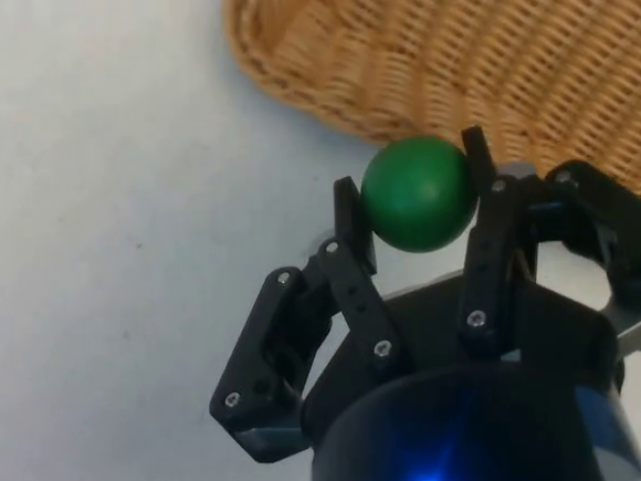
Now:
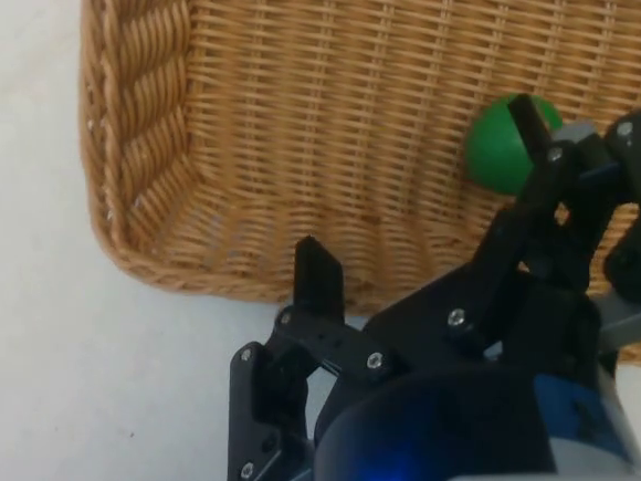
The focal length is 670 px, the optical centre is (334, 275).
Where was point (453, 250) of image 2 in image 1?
[522, 140]
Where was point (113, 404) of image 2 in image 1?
[131, 201]
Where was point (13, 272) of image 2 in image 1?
[74, 29]
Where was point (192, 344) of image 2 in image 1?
[235, 163]
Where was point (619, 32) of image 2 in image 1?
out of view
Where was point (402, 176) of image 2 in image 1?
[502, 57]
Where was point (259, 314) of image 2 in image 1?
[311, 152]
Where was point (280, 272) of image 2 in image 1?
[379, 110]
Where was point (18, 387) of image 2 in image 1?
[35, 156]
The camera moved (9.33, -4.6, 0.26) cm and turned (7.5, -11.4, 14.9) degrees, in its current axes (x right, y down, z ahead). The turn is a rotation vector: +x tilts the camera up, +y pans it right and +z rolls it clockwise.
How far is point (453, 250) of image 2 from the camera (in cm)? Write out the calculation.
Same point in image 1: (522, 140)
Lens distortion: small
Without the rotation = (522, 140) rotated by (-7.5, 11.4, -14.9) degrees = (635, 159)
Disparity in x = 635 - 453 = 182 px
Pixels from centre = 635 - 334 = 301 px
Depth = (focal length * move right - pixels from centre * move ahead) / disparity = (670 * 9.33 - 301 * 0.26) / 182 = (6251.1 - 78.26) / 182 = 6172.84 / 182 = 33.9 cm
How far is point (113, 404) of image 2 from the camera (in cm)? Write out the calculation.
Same point in image 1: (131, 201)
Lens distortion: small
Without the rotation = (131, 201) rotated by (-7.5, 11.4, -14.9) degrees = (269, 325)
Disparity in x = 269 - 113 = 156 px
Pixels from centre = 269 - 334 = -65 px
Depth = (focal length * move right - pixels from centre * move ahead) / disparity = (670 * 9.33 - (-65) * 0.26) / 156 = (6251.1 - (-16.9)) / 156 = 6268 / 156 = 40.2 cm
